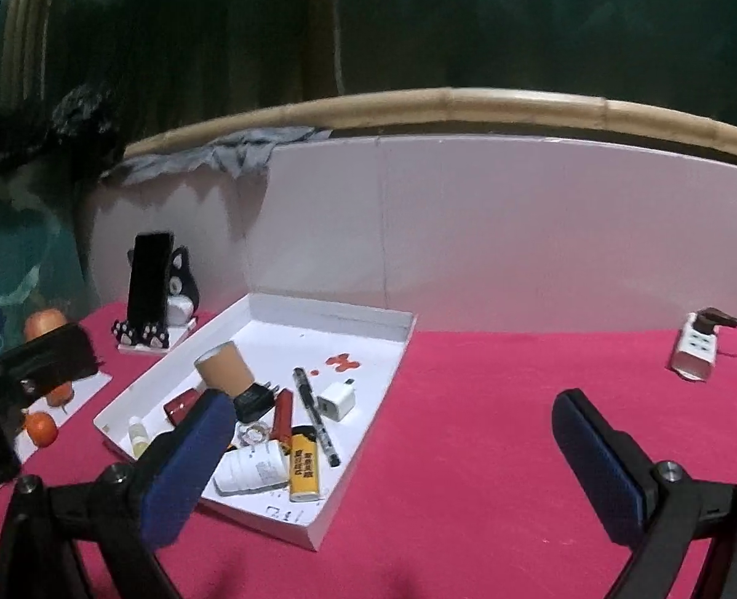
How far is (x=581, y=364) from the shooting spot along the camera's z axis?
39.1cm

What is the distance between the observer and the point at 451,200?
42.9cm

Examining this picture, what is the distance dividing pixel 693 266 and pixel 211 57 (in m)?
0.85

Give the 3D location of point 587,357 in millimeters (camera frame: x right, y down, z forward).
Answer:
(264, 73, 402)

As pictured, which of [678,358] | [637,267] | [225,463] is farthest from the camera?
[637,267]

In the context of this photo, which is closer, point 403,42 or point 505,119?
point 505,119

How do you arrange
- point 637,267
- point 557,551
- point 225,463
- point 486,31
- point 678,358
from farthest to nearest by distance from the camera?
point 486,31 > point 637,267 > point 678,358 > point 225,463 > point 557,551

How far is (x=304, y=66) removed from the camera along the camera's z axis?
1.637 feet

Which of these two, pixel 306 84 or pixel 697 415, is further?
pixel 306 84

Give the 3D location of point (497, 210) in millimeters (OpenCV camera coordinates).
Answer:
(152, -104, 421)

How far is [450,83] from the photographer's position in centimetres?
54.1

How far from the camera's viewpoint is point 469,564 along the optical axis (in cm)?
20.8

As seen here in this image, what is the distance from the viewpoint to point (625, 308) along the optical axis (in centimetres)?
42.7

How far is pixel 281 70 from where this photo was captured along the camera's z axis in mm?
517

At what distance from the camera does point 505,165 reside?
0.40 metres

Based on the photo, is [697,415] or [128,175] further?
[128,175]

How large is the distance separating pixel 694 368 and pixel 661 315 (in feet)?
0.40

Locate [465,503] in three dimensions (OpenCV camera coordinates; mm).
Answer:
(73, 161, 258)

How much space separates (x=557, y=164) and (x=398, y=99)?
0.687 ft

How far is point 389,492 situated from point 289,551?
95 millimetres

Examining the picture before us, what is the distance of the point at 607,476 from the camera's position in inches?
2.74

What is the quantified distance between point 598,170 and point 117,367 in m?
0.68

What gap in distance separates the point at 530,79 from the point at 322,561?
2.260 ft
